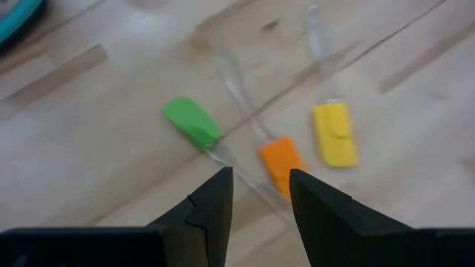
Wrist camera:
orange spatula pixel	<282, 165>
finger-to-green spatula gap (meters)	0.161
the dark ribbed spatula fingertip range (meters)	No dark ribbed spatula visible
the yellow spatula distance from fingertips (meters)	0.167
